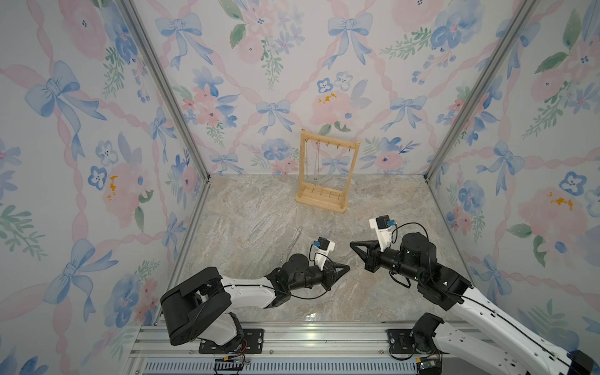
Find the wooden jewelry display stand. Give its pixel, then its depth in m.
(312, 195), 1.107 m
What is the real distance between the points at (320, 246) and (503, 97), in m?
0.821
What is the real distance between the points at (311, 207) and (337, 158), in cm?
29.8
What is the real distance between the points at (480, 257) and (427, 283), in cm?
53.7
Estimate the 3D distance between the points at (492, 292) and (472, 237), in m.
0.206
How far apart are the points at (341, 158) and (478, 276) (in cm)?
75.8
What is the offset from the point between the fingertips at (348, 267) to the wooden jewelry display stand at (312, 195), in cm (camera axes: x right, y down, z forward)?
-10.0, -23.9, 35.4
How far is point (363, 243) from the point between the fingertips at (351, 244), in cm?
5.3
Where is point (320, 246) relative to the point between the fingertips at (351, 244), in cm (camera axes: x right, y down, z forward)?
-9.3, 0.6, -0.7
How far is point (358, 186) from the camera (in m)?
1.195
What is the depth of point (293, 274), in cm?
61.9
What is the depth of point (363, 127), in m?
1.055
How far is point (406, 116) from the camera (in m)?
1.008
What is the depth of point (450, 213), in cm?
110.0
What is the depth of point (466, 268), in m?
0.969
